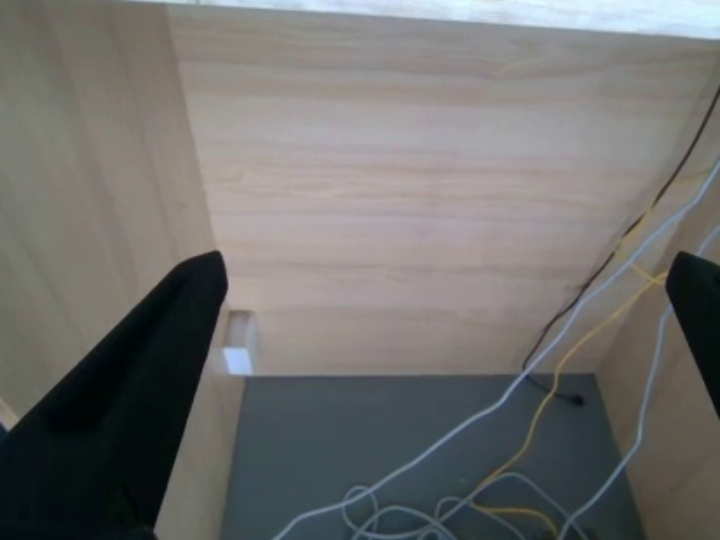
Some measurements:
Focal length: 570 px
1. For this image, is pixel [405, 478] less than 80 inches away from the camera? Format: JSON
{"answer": true}
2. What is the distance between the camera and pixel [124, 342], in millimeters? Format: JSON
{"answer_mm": 101}
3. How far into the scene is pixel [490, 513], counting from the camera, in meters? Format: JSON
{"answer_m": 0.950}
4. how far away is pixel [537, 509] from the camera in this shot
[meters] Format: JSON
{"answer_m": 0.954}
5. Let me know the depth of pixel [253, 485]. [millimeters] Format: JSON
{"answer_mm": 976}
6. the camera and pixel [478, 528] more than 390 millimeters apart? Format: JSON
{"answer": true}
